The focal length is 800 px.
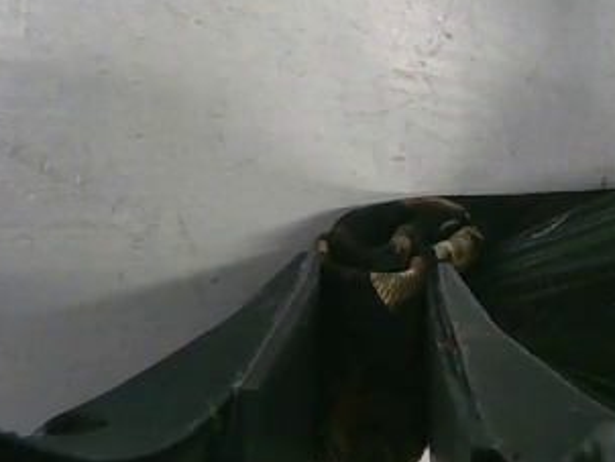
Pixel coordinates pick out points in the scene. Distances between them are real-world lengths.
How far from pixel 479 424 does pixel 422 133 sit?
106mm

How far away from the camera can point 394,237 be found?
151mm

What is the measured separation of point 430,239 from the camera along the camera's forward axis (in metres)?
0.16

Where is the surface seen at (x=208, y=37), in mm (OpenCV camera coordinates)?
(-17, -34, 141)

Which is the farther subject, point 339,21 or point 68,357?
point 339,21

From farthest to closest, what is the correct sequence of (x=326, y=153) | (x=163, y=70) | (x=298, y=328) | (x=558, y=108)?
1. (x=558, y=108)
2. (x=326, y=153)
3. (x=163, y=70)
4. (x=298, y=328)

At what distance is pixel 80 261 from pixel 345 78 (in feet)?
0.20

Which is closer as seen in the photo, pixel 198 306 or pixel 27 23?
pixel 27 23

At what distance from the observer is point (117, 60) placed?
13.2 cm

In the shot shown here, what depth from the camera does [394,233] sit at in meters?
0.15

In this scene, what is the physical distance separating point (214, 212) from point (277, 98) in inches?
0.96

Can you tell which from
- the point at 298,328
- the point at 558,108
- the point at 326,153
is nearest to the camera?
the point at 298,328

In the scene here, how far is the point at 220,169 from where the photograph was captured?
146 mm

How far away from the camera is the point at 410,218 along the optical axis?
0.529ft

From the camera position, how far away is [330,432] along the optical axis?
0.14m

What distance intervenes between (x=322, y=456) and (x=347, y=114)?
2.56 inches

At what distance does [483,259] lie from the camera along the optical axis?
6.45 inches

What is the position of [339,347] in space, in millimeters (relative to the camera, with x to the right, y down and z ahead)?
(6, 19, 137)

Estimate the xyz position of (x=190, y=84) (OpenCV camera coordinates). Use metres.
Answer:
(-0.020, -0.025, 0.140)

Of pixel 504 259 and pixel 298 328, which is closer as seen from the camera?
pixel 298 328

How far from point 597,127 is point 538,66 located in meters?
0.03

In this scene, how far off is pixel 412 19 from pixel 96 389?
0.10 meters

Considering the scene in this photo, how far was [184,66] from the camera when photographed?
0.456ft
